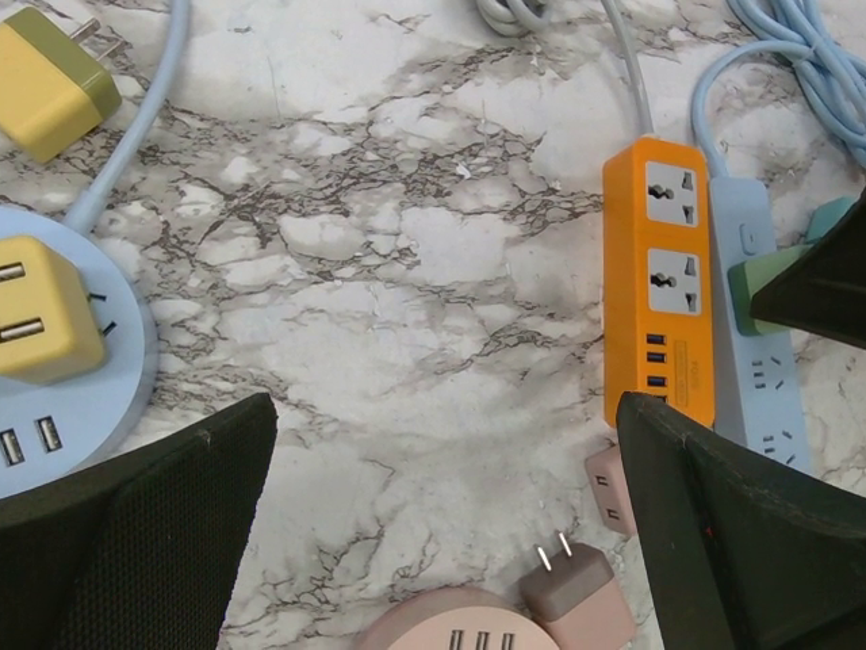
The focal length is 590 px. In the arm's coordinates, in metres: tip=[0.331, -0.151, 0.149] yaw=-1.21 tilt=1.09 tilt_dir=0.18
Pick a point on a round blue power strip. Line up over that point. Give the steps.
Round blue power strip: at (69, 419)
Where the gripper would land: (360, 423)
Offset right in the picture ≈ -0.110 m
Offset up in the picture ≈ -0.001 m
Picture right, in the arm's axes = (cos(yaw), sin(yaw)) = (cos(-1.21), sin(-1.21)) = (0.353, -0.936)
Picture up, in the arm's axes = (-sin(yaw), cos(yaw)) = (0.936, 0.353)
Move = offset right × picture right + offset up × picture up = -0.110 × (0.353, -0.936) + (-0.001) × (0.936, 0.353) = (-0.040, 0.103) m
Goal = tip + move = (0.331, -0.151) + (-0.040, 0.103) = (0.291, -0.048) m
Length of the move = √((-0.040)² + 0.103²) = 0.110 m
Lined up before the move (within 0.02 m)? 0.110 ≥ 0.02, so no
